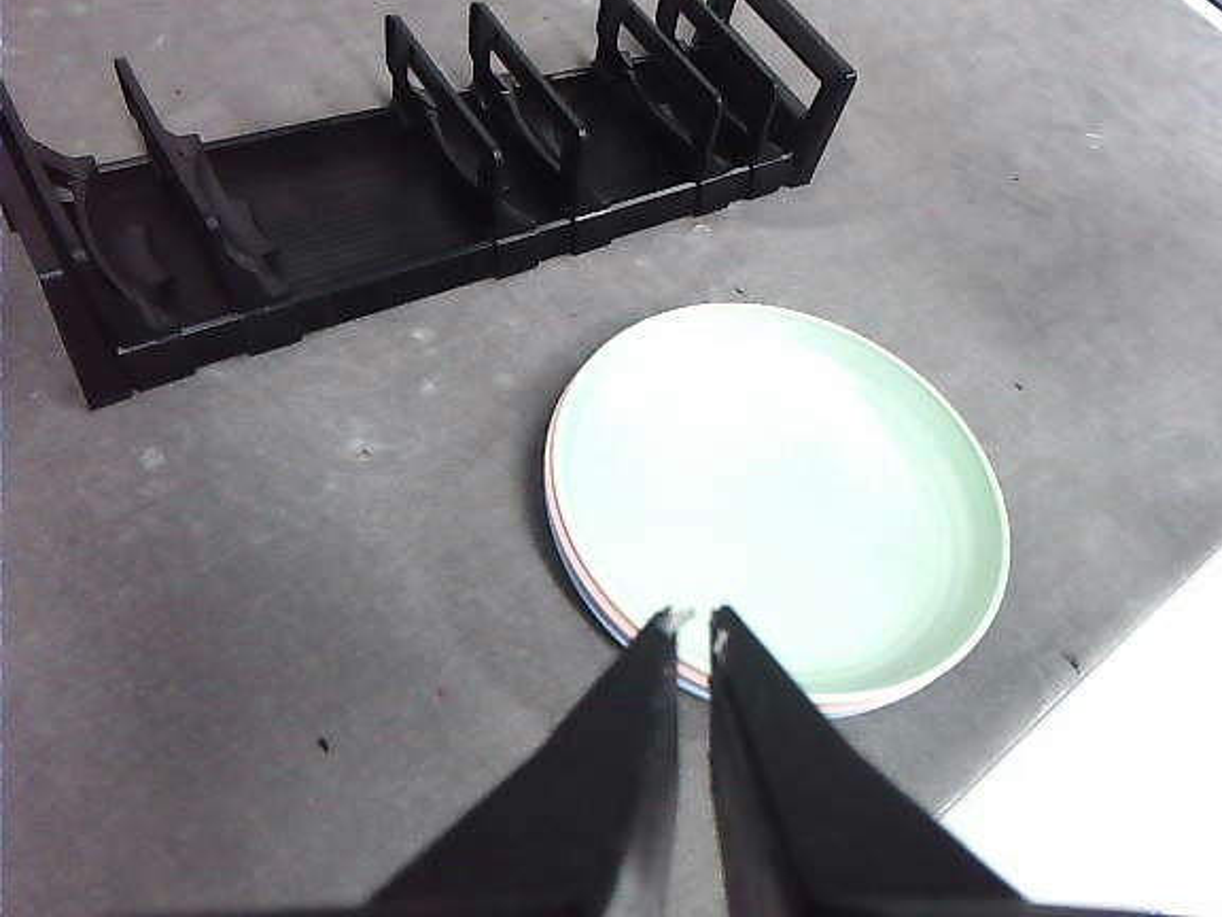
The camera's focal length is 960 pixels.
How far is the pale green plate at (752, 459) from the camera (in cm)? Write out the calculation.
Actual span ≈ 21.3 cm
Opposite edges: (545, 468), (1006, 541)
Apparent span = √((1006 − 545)² + (541 − 468)²) = 467 px
Distance from the camera = focal length × actual span ÷ apparent span = 960 × 21.3 ÷ 467 = 43.8 cm
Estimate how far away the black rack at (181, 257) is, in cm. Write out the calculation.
Actual span ≈ 13.2 cm
Opposite edges: (390, 18), (473, 281)
Apparent span = √((473 − 390)² + (281 − 18)²) = 276 px
Distance from the camera = focal length × actual span ÷ apparent span = 960 × 13.2 ÷ 276 = 45.9 cm
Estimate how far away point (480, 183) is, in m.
0.46
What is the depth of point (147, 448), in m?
0.39
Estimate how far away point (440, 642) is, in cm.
37.4
